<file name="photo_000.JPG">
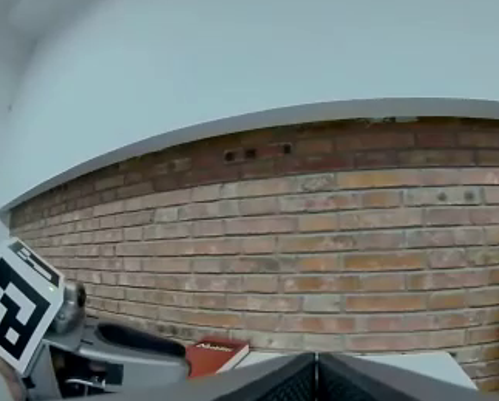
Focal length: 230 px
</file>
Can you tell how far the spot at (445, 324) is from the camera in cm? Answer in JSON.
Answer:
{"estimate_cm": 41.2}
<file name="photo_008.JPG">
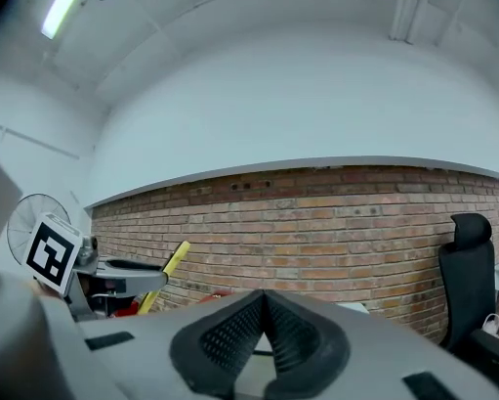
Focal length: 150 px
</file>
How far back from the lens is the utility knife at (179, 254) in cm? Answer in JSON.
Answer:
{"estimate_cm": 21.2}
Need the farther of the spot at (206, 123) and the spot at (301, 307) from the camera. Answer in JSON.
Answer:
{"estimate": "spot at (206, 123)"}
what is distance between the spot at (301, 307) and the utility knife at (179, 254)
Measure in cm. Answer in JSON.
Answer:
{"estimate_cm": 20.1}
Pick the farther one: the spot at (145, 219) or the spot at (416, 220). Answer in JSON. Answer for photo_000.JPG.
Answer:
{"estimate": "spot at (145, 219)"}
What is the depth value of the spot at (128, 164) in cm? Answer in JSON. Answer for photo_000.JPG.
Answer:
{"estimate_cm": 97.0}
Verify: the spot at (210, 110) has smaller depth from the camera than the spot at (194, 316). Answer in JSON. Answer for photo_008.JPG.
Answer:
{"estimate": false}
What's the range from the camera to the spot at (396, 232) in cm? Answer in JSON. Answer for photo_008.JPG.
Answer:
{"estimate_cm": 48.5}
